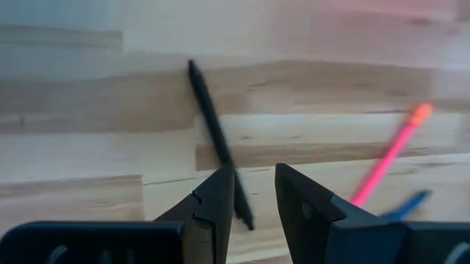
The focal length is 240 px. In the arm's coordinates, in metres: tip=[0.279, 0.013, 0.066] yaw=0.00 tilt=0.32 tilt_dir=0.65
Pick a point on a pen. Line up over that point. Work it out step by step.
Pen: at (219, 143)
Going straight down, the gripper lands at: (223, 143)
Error right in the image ≈ -0.003 m
Error up in the image ≈ 0.000 m
Image right, in the arm's axes = (cos(yaw), sin(yaw)) = (cos(0.00), sin(0.00)) = (1.000, 0.000)
Image up, in the arm's axes = (-sin(yaw), cos(yaw)) = (0.000, 1.000)
Move = error right · image right + error up · image up = -0.003 · (1.000, 0.000) + 0.000 · (0.000, 1.000) = (-0.003, 0.000) m
Goal = tip + move = (0.279, 0.013) + (-0.003, 0.000) = (0.276, 0.013) m
Distance to move = √((-0.003)² + 0.000²) = 0.003 m
Lined up to begin with (within 0.02 m)? 0.003 < 0.02, so yes
